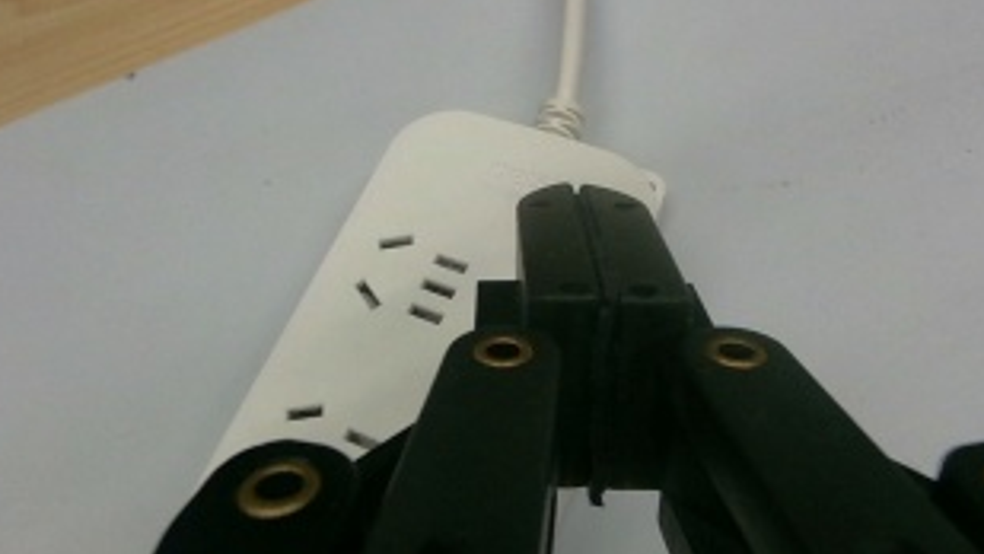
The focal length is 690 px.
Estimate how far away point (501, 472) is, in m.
0.059
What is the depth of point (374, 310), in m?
0.156
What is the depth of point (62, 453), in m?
0.182
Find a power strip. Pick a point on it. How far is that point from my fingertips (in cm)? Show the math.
Where the fingertips would meet: at (587, 289), depth ≈ 11.2 cm
Power strip: at (339, 390), depth ≈ 14.9 cm
Ahead = object depth - fingertip depth = 14.9 - 11.2 = 3.7 cm
Right of the fingertips ≈ -5.0 cm
Down from the fingertips ≈ 2.2 cm
Total distance = sqrt(ahead^2 + right^2 + down^2) = sqrt(3.7^2 + (-5.0)^2 + 2.2^2) = 6.6 cm
